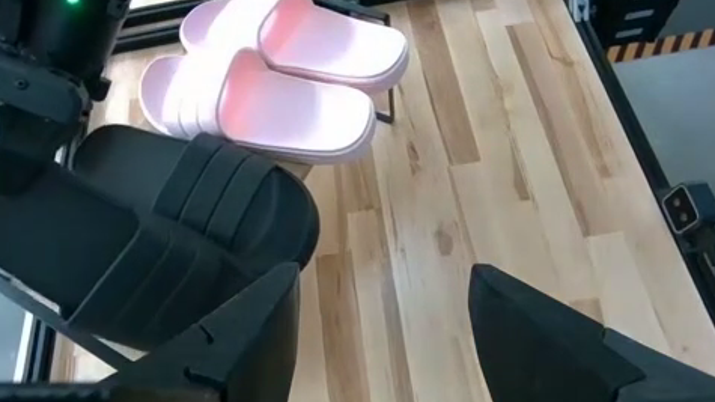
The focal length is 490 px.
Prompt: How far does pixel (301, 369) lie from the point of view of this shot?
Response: Approximately 0.533 meters

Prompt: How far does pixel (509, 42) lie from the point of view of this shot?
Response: Approximately 0.717 meters

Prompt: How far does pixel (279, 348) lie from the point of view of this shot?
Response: Approximately 0.083 meters

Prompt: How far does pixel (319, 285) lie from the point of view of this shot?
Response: Approximately 0.576 meters

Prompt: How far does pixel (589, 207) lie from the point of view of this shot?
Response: Approximately 0.586 meters

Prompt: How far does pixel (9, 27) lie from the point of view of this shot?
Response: Approximately 0.281 meters

